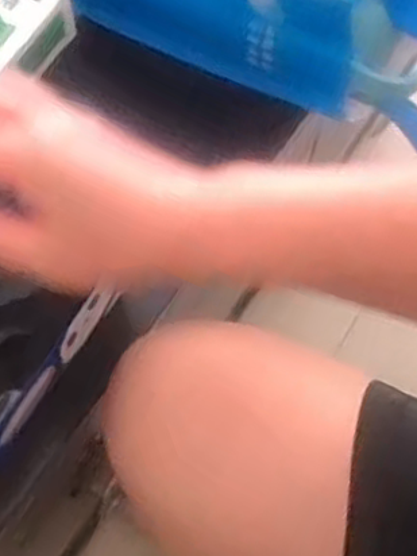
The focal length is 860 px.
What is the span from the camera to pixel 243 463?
0.446 m

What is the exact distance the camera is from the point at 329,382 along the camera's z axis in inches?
18.60

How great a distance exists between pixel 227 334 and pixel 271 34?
6.84 inches

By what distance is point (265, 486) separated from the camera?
0.446 metres

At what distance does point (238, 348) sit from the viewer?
46.2 cm

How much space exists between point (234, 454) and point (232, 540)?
0.144 ft

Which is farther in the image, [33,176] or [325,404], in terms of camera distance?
[325,404]

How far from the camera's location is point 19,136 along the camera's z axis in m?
0.342

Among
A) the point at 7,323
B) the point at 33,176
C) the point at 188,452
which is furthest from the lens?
the point at 188,452

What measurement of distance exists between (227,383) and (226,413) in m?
0.015

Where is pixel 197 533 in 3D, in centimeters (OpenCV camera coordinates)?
(-0.6, 12.9, 45.4)

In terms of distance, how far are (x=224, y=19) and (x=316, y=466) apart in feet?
0.842

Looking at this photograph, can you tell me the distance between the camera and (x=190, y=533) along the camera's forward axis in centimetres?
45.6

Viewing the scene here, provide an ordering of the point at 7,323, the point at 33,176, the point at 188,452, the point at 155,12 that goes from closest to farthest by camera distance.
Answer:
the point at 33,176 < the point at 7,323 < the point at 188,452 < the point at 155,12

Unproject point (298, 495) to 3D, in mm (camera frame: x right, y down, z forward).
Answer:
(45, 107, 444)

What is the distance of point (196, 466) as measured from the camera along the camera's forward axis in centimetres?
44.7

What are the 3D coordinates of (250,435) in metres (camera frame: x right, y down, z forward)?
(0.021, 0.078, 0.445)

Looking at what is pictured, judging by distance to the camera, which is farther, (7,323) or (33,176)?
(7,323)

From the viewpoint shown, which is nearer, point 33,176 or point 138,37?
point 33,176

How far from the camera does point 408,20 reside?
482 mm

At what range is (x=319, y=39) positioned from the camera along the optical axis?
48.1 cm

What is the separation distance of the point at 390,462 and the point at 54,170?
0.255m
